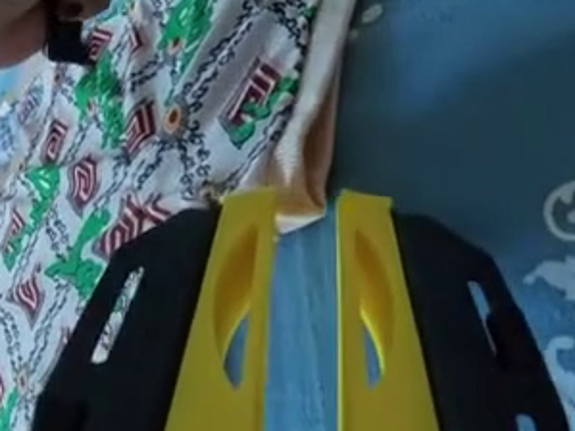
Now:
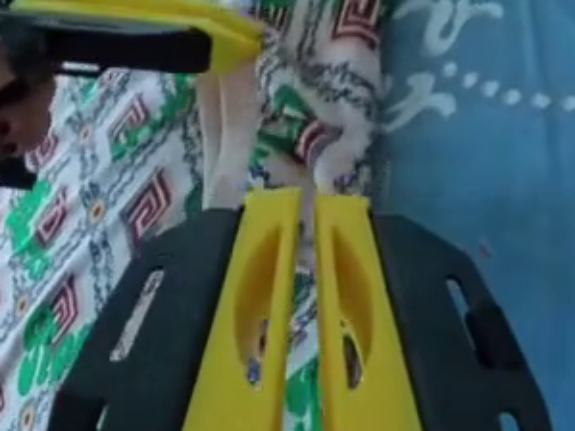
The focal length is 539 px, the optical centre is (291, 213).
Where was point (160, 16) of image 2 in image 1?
moved
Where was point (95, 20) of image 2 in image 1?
moved
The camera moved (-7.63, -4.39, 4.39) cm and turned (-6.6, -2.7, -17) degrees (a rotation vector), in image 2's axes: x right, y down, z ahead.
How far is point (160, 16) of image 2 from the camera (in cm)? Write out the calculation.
In image 1: it moved, so can't triangulate
Depth ≈ 23.0 cm
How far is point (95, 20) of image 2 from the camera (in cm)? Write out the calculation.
In image 1: it moved, so can't triangulate
Depth ≈ 21.5 cm
